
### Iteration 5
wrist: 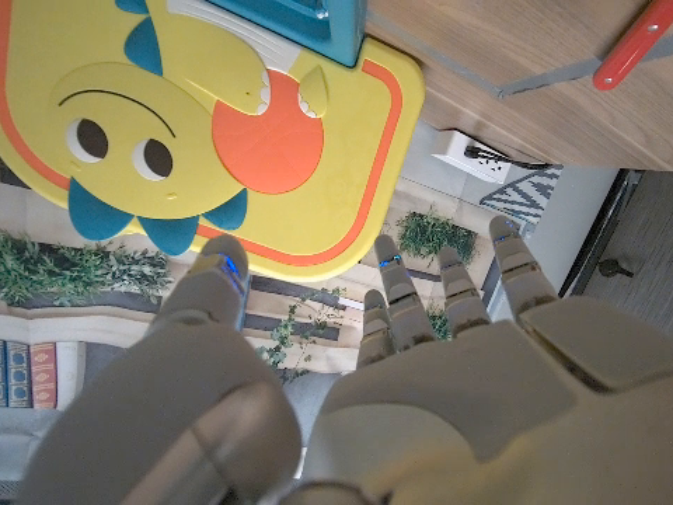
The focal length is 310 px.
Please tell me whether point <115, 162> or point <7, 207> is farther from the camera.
point <7, 207>
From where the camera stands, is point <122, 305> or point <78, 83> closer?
point <78, 83>
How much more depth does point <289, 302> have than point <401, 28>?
419mm
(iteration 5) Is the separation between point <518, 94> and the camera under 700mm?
yes

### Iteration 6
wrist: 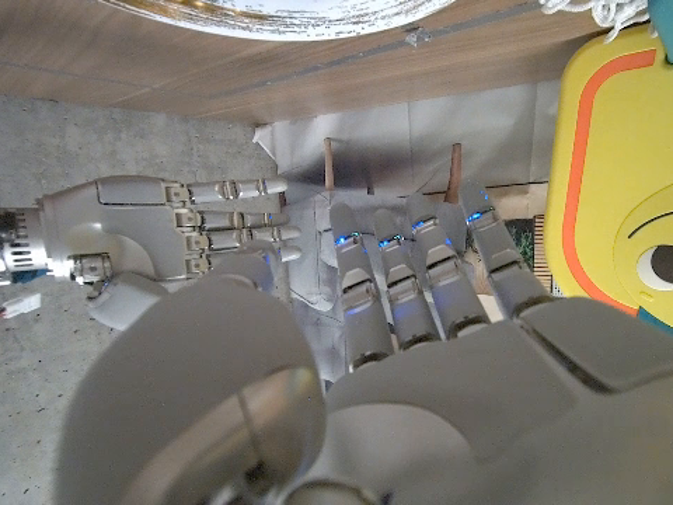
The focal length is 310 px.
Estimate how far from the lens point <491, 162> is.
540mm
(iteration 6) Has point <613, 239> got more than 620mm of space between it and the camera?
no
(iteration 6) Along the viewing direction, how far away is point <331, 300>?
875mm
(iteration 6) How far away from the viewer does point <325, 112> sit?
717mm
